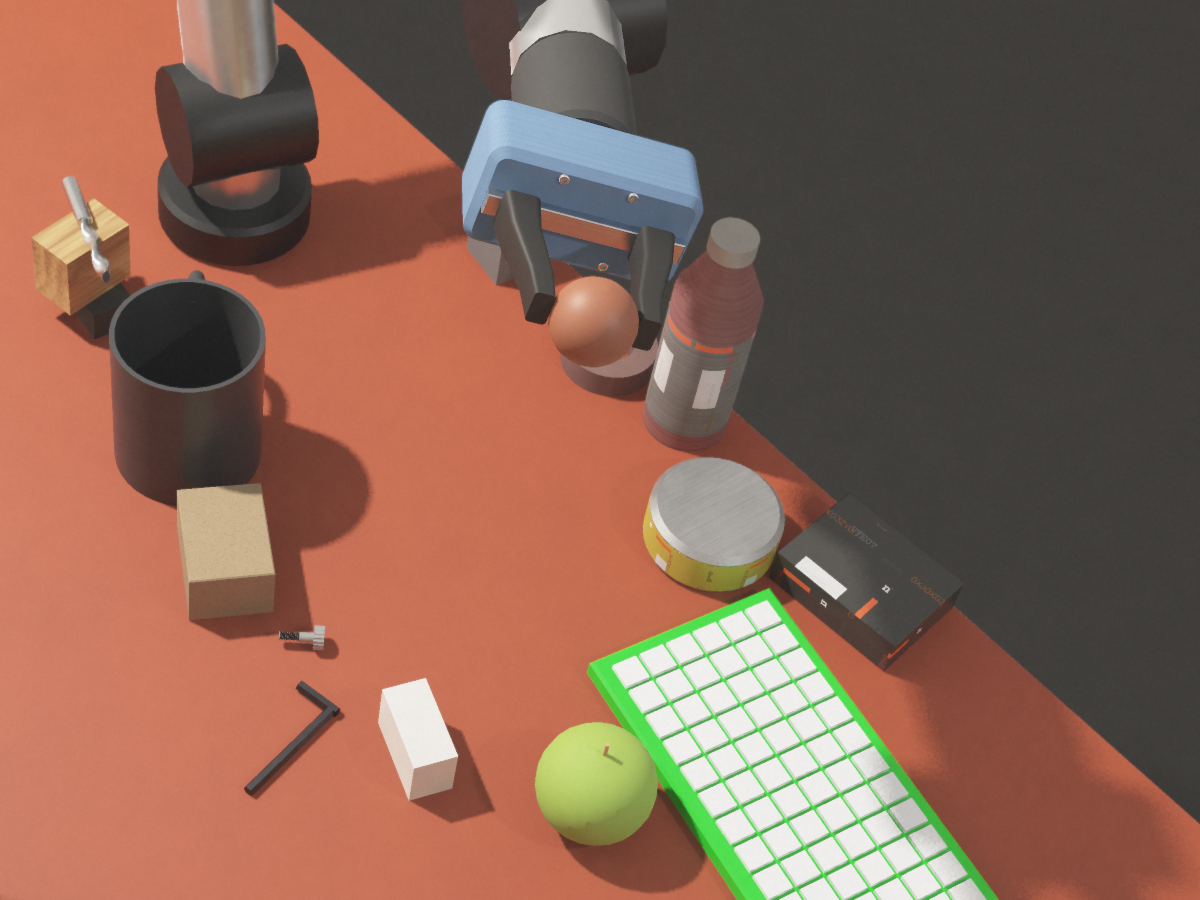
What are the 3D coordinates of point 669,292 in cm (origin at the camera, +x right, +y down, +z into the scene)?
(9.1, -20.6, 273.1)

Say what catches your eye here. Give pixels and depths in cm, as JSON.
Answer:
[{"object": "mug", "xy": [186, 353], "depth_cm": 129.6}, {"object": "block", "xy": [417, 739], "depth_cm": 115.5}]

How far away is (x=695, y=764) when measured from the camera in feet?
3.913

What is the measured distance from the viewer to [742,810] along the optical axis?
1181 millimetres

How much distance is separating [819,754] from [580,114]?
42.1cm

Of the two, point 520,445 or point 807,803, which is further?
point 520,445

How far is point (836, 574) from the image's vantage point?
4.202ft

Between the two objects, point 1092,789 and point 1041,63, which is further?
point 1041,63

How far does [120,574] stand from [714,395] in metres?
0.381

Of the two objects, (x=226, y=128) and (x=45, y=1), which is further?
(x=45, y=1)

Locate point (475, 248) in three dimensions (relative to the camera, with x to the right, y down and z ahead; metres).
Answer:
(-0.086, -0.139, 1.440)

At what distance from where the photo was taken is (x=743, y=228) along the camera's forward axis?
1.256 meters

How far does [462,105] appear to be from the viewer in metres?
2.902

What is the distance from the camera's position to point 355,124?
4.968ft

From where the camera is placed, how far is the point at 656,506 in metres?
1.286

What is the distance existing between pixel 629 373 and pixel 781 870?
365mm

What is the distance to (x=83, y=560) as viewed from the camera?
4.066ft

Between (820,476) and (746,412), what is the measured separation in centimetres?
12.8
